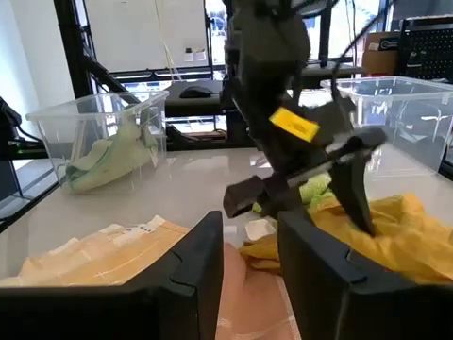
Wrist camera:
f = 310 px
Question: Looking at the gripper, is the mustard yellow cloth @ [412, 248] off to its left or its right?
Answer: Right

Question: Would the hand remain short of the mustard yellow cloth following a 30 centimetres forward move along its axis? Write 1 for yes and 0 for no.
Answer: 0

